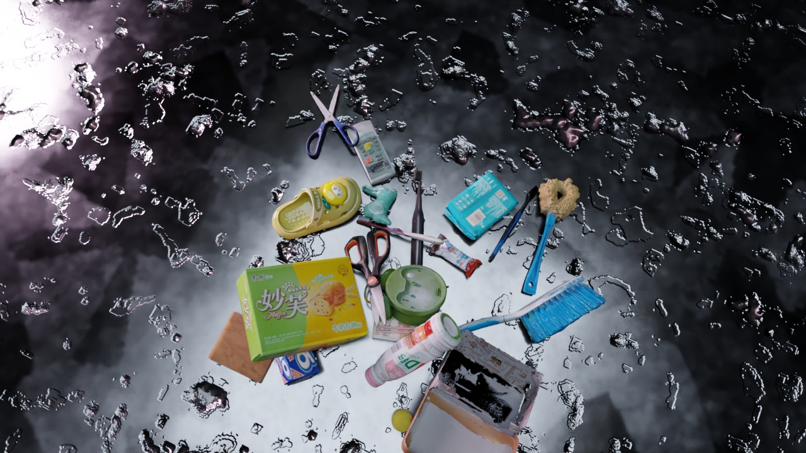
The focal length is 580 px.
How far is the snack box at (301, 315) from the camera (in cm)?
105.5
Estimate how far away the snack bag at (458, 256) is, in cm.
115.7
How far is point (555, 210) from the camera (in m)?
1.147
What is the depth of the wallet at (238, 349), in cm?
111.0
